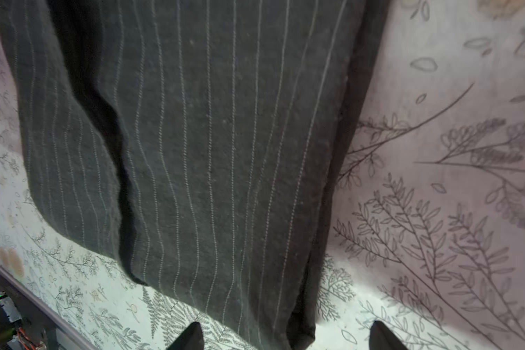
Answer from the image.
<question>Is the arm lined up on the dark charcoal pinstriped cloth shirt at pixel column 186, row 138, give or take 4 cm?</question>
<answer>No.</answer>
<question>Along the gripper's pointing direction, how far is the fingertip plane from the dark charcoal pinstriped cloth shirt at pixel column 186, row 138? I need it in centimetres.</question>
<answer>Estimated 4.2 cm.</answer>
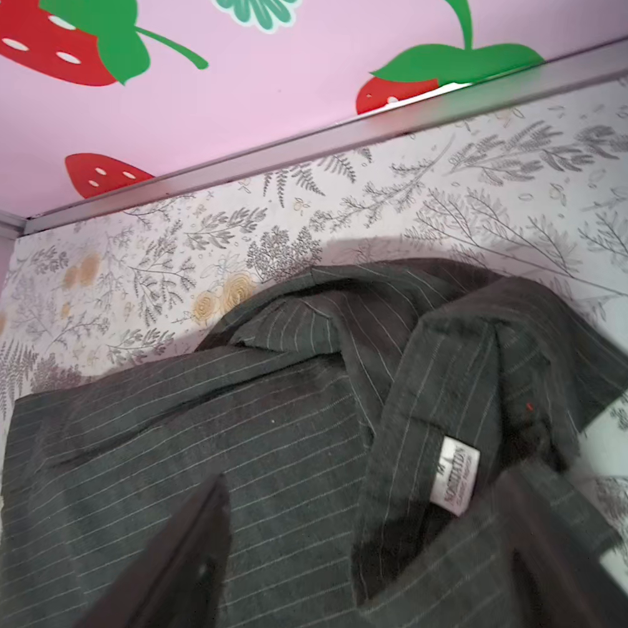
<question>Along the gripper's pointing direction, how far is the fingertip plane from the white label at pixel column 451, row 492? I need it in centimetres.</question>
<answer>Estimated 8.4 cm.</answer>
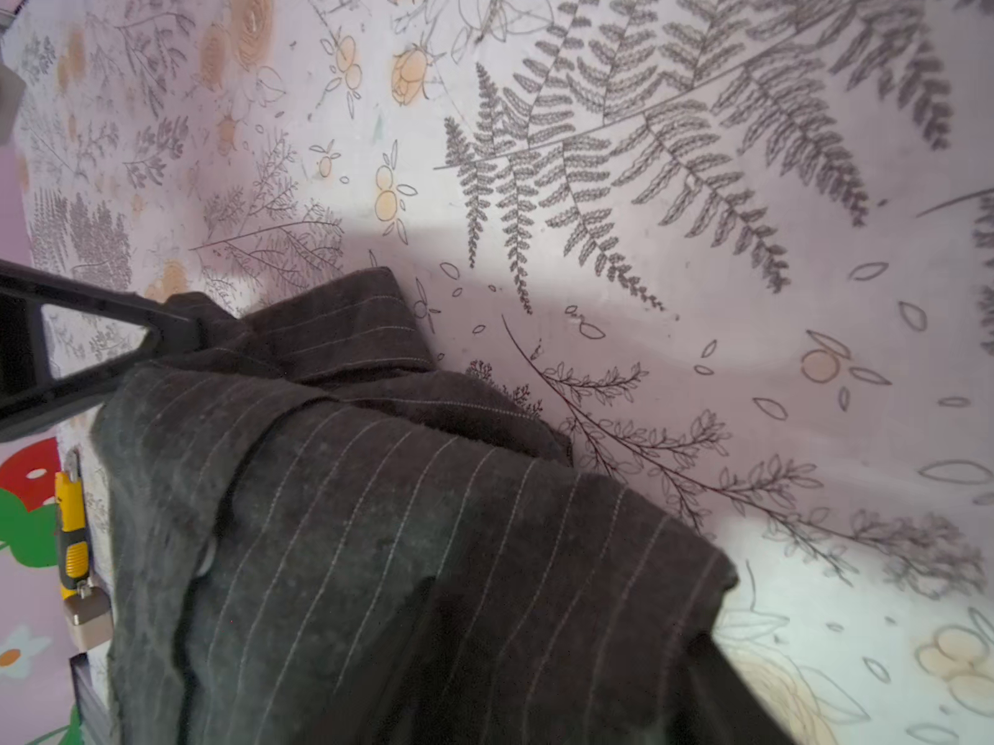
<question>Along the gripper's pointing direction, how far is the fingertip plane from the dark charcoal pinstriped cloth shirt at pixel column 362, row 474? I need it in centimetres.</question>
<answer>Estimated 1.8 cm.</answer>
